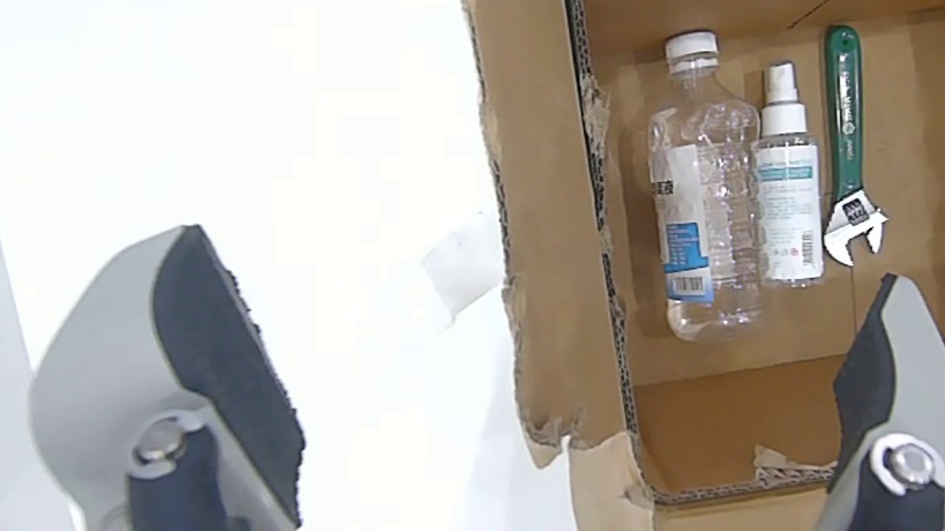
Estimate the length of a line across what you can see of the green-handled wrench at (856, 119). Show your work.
Physical size ≈ 13.5 cm
Opposite edges: (856, 31), (856, 236)
Size in the image = 236 - 31 = 205 px
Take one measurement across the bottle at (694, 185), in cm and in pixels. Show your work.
Physical size ≈ 6.2 cm
Opposite edges: (653, 186), (754, 185)
Size in the image = √((754 - 653)² + (186 - 185)²) = 101 px
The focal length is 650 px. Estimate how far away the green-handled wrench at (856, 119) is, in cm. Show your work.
Depth = focal length · physical size / size in the image = 650 · 13.5 / 205 = 42.8 cm
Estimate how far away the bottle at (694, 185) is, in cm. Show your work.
Depth = focal length · physical size / size in the image = 650 · 6.2 / 101 = 39.9 cm
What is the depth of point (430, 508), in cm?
44.6
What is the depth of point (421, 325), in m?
0.436
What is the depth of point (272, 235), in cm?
42.8
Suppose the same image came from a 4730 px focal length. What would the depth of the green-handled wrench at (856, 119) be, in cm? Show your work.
Depth = focal length · physical size / size in the image = 4730 · 13.5 / 205 = 311.5 cm
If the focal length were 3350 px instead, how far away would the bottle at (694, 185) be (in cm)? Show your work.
Depth = focal length · physical size / size in the image = 3350 · 6.2 / 101 = 205.6 cm
